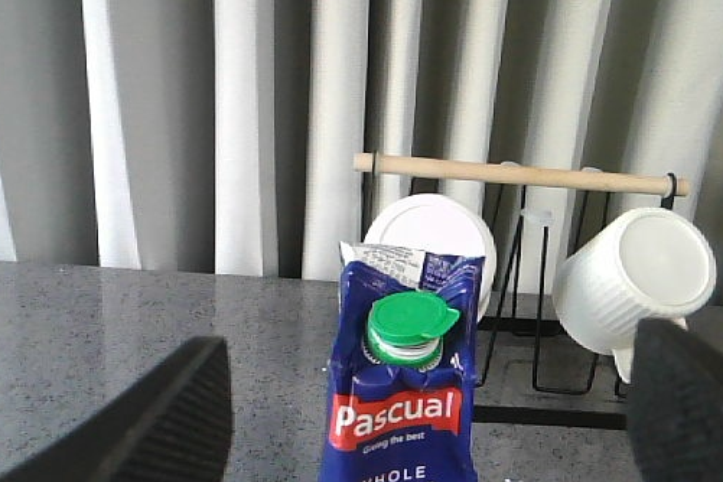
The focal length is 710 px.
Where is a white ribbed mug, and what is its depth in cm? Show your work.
Pixel: (647, 266)
Endpoints: (559, 316), (703, 238)
Size in pixels = sqrt((703 - 559)^2 + (316 - 238)^2) = 164 px
True size ≈ 11.6 cm
Depth = focal length * true size / size in pixels = 710 * 11.6 / 164 = 50.2 cm
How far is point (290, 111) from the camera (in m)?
0.655
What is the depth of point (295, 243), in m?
0.703
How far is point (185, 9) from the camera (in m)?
0.622
